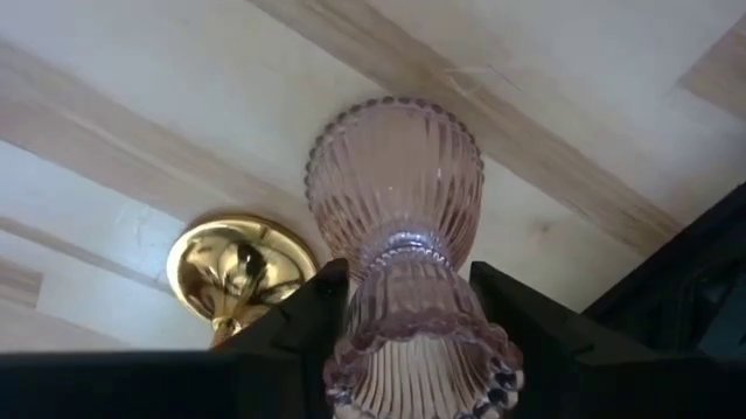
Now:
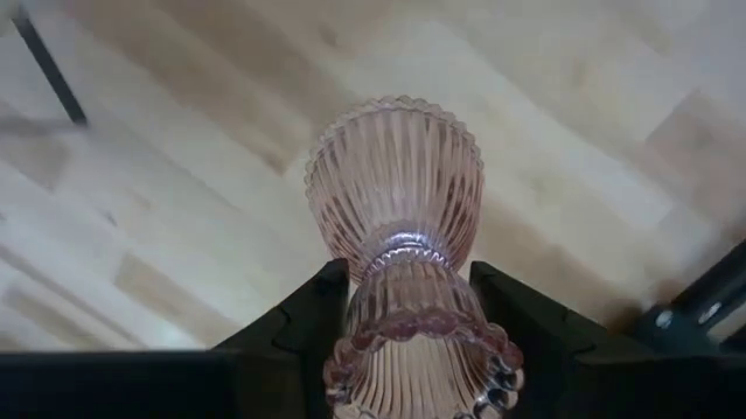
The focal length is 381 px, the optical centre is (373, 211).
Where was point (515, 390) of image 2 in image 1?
on the gripper
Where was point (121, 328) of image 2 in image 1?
out of view
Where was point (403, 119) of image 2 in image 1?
moved
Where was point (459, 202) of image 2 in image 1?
moved
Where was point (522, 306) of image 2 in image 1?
on the gripper
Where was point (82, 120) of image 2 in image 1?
out of view
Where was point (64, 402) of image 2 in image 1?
on the gripper
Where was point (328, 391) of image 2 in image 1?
on the gripper
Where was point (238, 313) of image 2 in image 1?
out of view
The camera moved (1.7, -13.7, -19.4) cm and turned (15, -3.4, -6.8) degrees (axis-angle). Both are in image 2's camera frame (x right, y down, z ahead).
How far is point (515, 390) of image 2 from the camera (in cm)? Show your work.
In image 1: it moves with the camera, so can't triangulate
Estimated depth ≈ 7.6 cm
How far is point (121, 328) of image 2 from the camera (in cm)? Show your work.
In image 1: out of view, so can't triangulate
Estimated depth ≈ 34.8 cm
